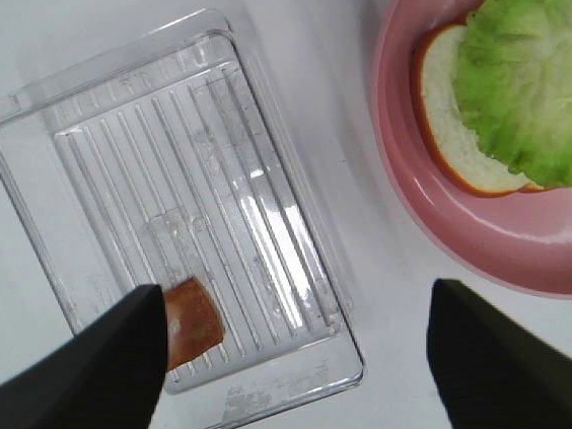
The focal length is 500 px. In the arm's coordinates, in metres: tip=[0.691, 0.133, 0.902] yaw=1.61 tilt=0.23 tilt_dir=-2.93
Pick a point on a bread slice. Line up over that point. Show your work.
Bread slice: at (451, 142)
Where the gripper would land: (300, 199)
Gap right in the picture ≈ 0.077 m
Gap up in the picture ≈ 0.036 m
Picture right, in the arm's axes = (cos(yaw), sin(yaw)) = (cos(1.61), sin(1.61)) = (-0.039, 0.999)
Picture up, in the arm's axes = (-sin(yaw), cos(yaw)) = (-0.999, -0.039)
Move = gap right × picture right + gap up × picture up = 0.077 × (-0.039, 0.999) + 0.036 × (-0.999, -0.039) = (-0.039, 0.076) m
Target = tip + move = (0.691, 0.133) + (-0.039, 0.076) = (0.652, 0.209) m
Distance to move = √((-0.039)² + 0.076²) = 0.085 m
Lined up before the move (within 0.02 m)? 0.085 ≥ 0.02, so no
